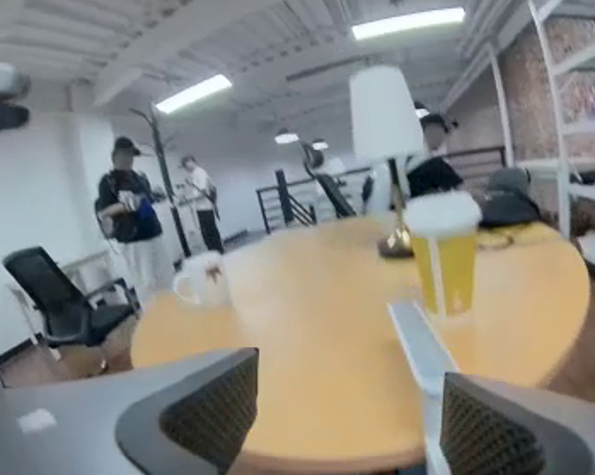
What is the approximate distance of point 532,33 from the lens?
1580 millimetres

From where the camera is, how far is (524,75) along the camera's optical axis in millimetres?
2030

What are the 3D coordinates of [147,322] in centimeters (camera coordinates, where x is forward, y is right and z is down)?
(48.4, -30.7, 17.0)

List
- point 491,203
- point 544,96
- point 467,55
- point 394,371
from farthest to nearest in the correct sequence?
point 467,55 > point 544,96 > point 491,203 > point 394,371

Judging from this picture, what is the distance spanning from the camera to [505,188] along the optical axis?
1.43m

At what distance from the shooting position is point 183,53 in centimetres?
288.2

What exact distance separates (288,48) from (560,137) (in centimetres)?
360.3

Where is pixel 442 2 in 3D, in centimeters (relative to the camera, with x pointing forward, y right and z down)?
(213.3, 165.3, -293.4)

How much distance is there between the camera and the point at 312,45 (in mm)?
3285

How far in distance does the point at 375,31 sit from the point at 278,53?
183.2cm

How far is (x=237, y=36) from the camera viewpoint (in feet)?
9.15

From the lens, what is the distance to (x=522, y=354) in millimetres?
175

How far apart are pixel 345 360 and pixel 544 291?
0.920ft

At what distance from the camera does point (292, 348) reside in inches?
12.12

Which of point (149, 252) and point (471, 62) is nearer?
point (149, 252)

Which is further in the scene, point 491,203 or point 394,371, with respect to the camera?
point 491,203

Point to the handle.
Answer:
[430,399]

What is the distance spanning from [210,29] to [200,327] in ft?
9.20
